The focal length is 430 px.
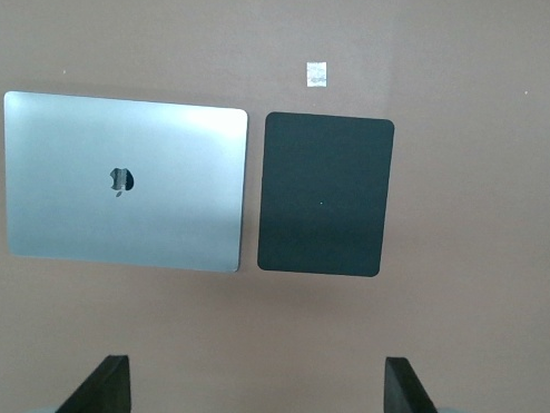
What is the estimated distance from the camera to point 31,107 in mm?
539

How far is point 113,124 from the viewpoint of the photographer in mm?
538

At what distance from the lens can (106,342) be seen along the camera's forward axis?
1.970ft

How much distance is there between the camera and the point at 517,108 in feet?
1.761

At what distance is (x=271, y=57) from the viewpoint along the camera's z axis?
0.533 metres

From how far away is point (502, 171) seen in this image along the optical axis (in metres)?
0.551

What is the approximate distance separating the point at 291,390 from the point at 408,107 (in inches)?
16.38

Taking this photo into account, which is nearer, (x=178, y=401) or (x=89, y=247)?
(x=89, y=247)

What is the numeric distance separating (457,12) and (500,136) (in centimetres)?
16.4

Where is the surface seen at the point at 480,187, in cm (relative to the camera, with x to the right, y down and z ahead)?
(26.8, -2.5, 55.4)

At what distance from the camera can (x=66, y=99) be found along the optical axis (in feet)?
1.758

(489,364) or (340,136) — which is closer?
(340,136)

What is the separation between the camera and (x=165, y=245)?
0.565 meters

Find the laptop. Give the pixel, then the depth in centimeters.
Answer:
[123, 183], 55.1 centimeters

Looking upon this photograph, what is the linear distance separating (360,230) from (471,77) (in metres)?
0.239

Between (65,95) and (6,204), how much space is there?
0.164 m

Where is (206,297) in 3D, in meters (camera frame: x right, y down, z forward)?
(-0.092, 0.123, 0.586)

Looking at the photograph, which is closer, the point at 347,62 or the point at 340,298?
the point at 347,62
